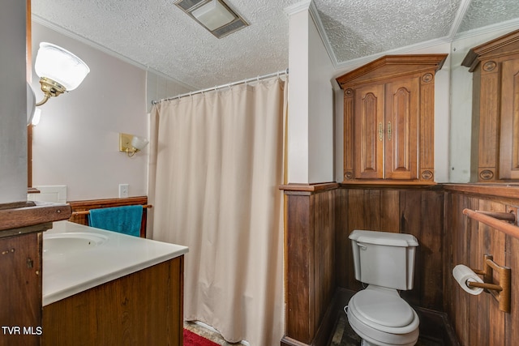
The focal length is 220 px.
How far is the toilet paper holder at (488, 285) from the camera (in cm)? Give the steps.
Edge pixels: (467, 281), (509, 312)
True size ~ 18.9 cm
Size in pixels = sqrt((509 - 467)**2 + (312 - 281)**2) = 52 px
Distance = focal length * true size / size in pixels = 220 * 18.9 / 52 = 80.0 cm
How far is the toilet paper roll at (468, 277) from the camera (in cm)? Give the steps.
Edge pixels: (454, 266), (481, 293)
True size ~ 14.8 cm
Size in pixels = sqrt((481 - 454)**2 + (293 - 266)**2) = 38 px
Distance = focal length * true size / size in pixels = 220 * 14.8 / 38 = 85.7 cm
